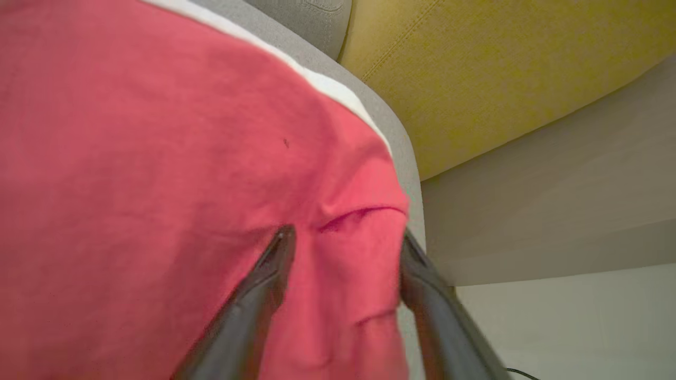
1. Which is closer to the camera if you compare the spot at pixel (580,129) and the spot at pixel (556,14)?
That would be the spot at pixel (556,14).
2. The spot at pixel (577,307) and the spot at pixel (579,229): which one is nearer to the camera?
The spot at pixel (579,229) is closest.
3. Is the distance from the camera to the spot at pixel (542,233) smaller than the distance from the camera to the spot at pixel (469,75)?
No.
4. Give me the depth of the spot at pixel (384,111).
Depth: 12.6 inches.
